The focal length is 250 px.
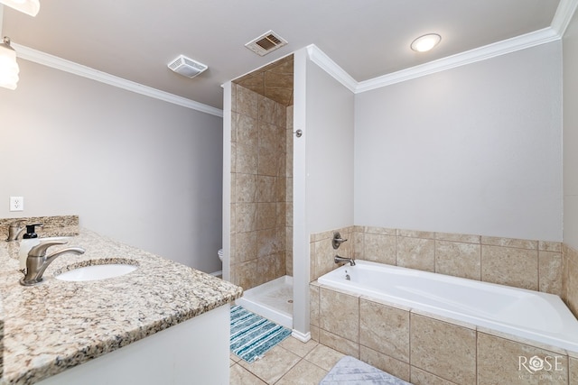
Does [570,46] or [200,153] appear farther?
[200,153]

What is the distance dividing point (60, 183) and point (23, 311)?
2016mm

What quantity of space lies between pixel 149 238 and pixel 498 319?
10.2ft

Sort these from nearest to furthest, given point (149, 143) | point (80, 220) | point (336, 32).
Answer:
point (336, 32)
point (80, 220)
point (149, 143)

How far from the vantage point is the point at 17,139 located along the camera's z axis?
198 cm

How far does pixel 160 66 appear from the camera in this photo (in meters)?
2.30

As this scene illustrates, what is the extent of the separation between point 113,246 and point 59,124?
59.2 inches

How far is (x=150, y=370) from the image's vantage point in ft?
2.15

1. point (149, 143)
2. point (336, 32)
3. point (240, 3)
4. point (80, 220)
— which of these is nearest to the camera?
point (240, 3)

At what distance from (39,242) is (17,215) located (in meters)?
1.54

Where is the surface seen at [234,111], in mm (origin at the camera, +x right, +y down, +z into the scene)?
(-589, -876, 2652)

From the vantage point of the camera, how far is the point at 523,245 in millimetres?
1865

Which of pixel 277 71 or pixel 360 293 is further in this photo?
pixel 277 71

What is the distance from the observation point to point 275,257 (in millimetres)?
3188

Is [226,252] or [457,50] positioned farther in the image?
[226,252]

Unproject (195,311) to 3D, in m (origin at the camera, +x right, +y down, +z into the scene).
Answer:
(-0.27, 0.35, 0.72)

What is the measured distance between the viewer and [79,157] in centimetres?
229

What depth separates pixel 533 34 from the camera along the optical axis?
1807mm

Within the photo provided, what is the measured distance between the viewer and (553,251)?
69.7 inches

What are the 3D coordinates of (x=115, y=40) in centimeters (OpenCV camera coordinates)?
(-135, -119, 191)

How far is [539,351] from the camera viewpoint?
48.5 inches

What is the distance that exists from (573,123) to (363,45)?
1.49 meters

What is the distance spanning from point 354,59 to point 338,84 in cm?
27
